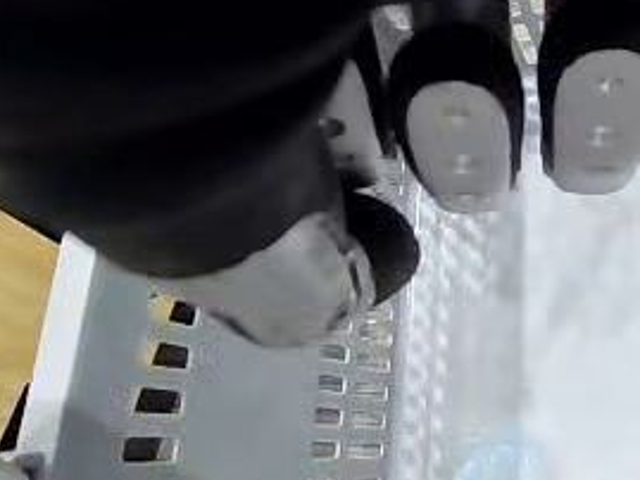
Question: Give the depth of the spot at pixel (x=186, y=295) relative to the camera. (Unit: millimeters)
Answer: Around 94 millimeters.

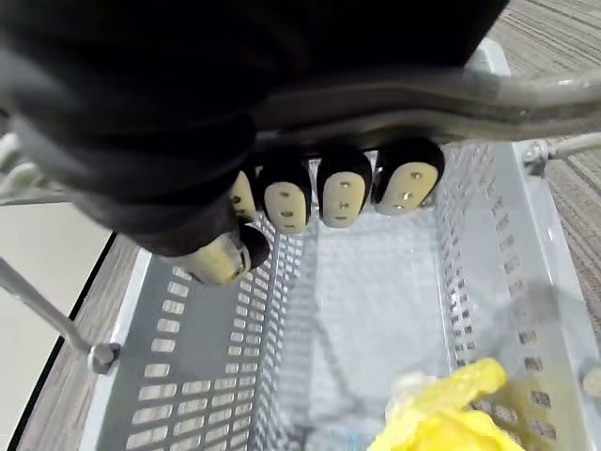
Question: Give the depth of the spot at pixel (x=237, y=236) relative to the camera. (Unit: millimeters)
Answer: Around 90 millimeters.

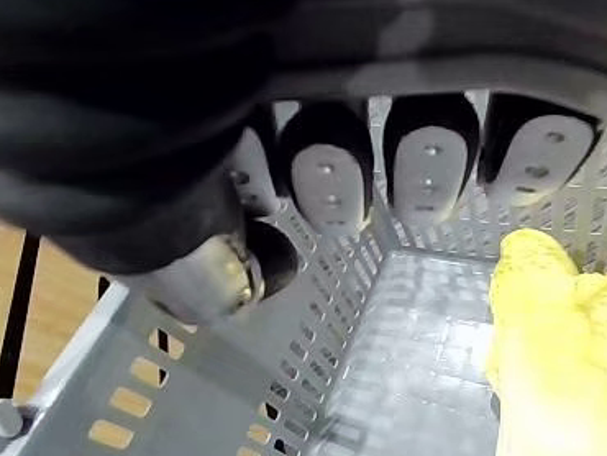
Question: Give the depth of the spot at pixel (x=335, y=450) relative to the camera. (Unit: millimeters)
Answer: Around 297 millimeters.

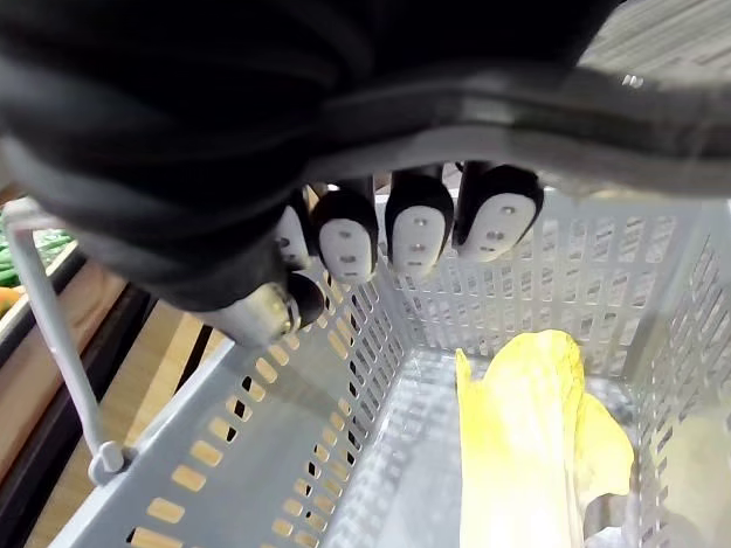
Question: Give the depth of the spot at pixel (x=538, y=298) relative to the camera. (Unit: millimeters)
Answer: Around 265 millimeters.

